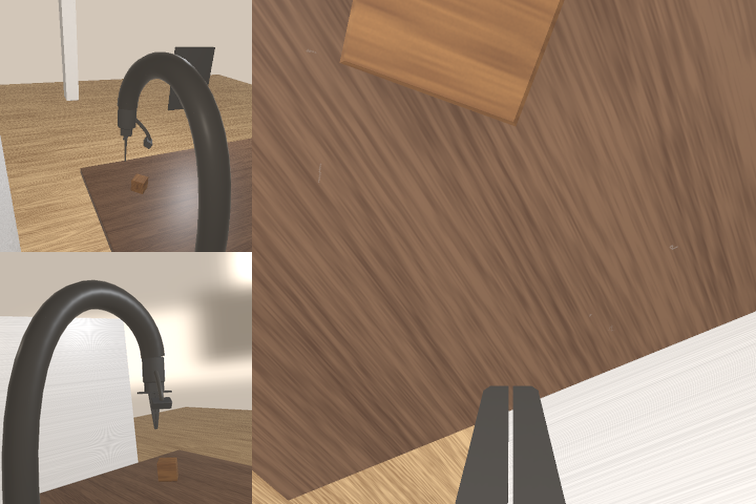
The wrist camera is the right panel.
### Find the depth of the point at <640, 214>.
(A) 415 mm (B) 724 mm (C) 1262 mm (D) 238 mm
(D)

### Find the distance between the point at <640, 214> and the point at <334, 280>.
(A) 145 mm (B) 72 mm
(A)

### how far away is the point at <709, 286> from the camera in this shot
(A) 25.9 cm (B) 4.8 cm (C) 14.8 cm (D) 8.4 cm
(A)

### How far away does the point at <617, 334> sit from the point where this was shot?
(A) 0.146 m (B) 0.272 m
(B)

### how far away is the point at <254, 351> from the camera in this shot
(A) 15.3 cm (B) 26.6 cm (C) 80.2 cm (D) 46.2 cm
(B)

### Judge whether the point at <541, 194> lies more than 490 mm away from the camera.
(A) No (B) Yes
(A)

